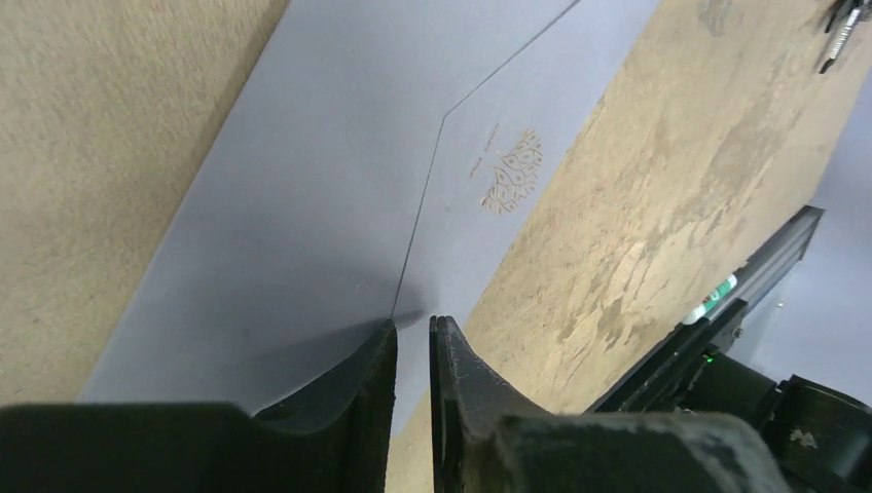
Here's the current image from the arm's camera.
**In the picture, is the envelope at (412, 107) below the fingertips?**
No

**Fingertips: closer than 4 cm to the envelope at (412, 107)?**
No

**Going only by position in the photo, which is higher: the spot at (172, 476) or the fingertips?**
The fingertips

